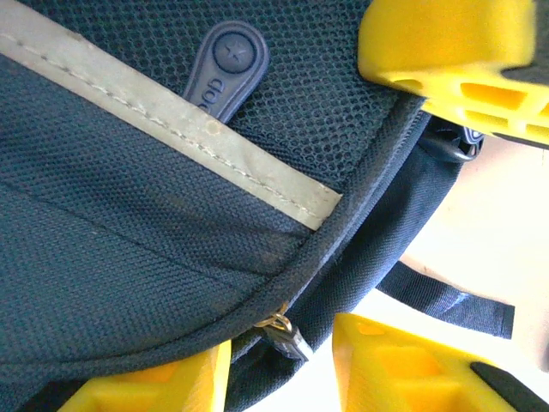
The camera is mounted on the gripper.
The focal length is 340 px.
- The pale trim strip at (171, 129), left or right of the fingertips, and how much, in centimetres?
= 2.3 to the left
